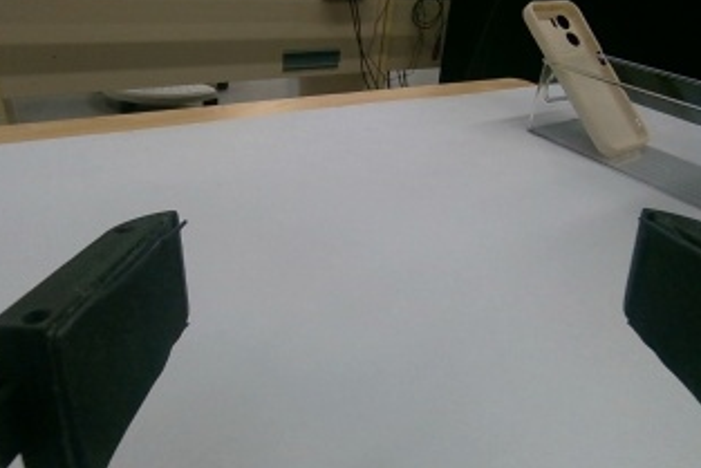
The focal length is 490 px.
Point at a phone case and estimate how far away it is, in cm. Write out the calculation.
Pixel: (585, 79)
Opposite edges: (542, 1), (628, 153)
Span in pixels = √((628 - 542)² + (153 - 1)²) = 175 px
Real span ≈ 17.5 cm
Depth = focal length × real span / span in pixels = 490 × 17.5 / 175 = 49.0 cm
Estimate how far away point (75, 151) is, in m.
0.365
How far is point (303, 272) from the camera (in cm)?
26.4
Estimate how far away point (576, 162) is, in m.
0.439
